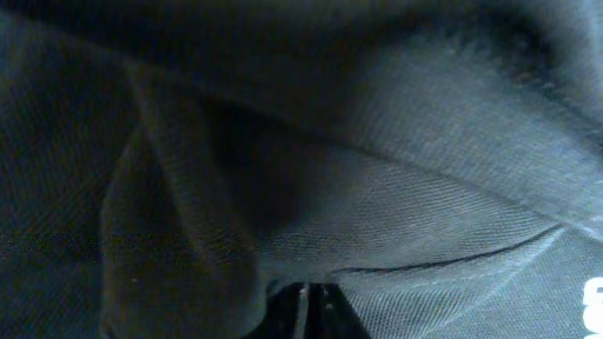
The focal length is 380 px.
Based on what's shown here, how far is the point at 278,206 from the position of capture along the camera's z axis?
0.097 meters

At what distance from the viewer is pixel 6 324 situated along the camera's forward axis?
8.9 cm

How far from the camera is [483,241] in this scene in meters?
0.107

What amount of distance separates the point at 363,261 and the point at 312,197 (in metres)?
0.023

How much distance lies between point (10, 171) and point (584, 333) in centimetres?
17.0

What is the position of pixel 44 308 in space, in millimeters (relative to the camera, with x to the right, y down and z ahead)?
(-60, 32, 91)

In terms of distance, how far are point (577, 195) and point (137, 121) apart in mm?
121

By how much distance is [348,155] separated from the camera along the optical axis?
0.099m

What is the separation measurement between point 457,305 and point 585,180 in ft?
0.171

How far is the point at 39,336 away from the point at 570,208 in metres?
0.143

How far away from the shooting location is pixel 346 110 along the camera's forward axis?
95 mm

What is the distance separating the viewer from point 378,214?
0.328 ft

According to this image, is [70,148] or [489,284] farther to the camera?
[489,284]

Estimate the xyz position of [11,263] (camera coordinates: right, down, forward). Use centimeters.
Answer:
(-6.5, 2.1, 8.8)

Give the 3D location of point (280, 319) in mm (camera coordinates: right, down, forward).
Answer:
(-4, 28, 72)

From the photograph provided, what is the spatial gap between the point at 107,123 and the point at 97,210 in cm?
2.0

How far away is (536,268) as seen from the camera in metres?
0.114

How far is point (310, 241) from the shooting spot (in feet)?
0.325

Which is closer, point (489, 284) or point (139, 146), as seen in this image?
point (139, 146)

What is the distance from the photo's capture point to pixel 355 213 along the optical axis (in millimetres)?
99
